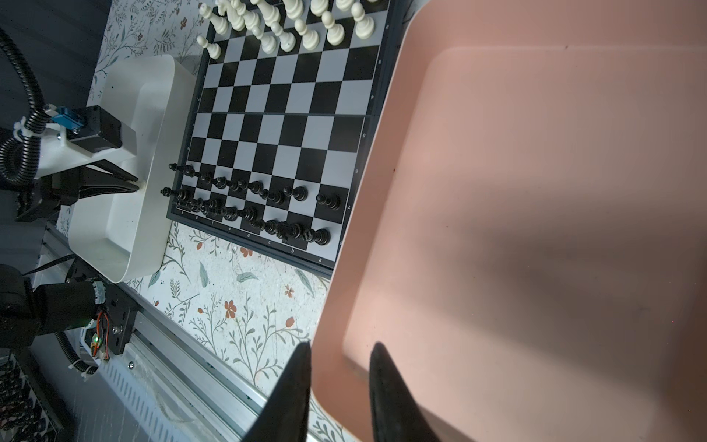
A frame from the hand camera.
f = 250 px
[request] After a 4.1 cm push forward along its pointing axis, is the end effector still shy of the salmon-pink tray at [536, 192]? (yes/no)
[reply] yes
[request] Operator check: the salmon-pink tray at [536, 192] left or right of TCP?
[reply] right
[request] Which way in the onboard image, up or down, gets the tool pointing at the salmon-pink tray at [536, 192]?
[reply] up
